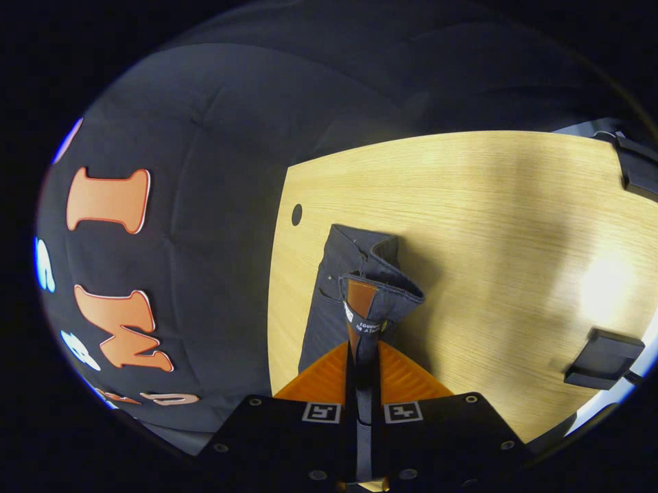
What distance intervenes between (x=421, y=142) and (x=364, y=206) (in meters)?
0.13

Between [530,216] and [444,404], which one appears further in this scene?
[530,216]

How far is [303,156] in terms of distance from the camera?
622 millimetres

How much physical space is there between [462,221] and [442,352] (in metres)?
0.16

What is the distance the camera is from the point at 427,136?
0.23 meters

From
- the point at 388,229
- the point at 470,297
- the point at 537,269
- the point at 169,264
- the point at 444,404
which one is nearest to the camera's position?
the point at 444,404

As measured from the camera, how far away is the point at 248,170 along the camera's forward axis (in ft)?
1.80

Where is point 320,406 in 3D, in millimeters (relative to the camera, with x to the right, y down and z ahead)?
(-6, 69, 63)

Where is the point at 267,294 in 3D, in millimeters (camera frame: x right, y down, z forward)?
(-208, 178, 696)

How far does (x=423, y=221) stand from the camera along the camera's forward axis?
9.02 inches

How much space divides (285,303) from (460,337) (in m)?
0.44

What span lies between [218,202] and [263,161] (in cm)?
17.8

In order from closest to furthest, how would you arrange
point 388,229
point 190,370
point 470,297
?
point 470,297, point 388,229, point 190,370

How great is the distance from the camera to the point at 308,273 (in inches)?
17.27

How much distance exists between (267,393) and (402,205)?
1135 mm

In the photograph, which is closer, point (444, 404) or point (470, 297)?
point (444, 404)

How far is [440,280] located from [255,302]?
2.048 ft

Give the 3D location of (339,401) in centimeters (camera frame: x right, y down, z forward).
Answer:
(0.2, 7.4, 7.2)

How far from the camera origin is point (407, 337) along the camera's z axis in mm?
227

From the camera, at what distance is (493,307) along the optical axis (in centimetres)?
15.0

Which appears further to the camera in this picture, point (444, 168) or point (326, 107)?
point (326, 107)

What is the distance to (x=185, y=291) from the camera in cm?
53.0

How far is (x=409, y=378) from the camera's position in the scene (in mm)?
86
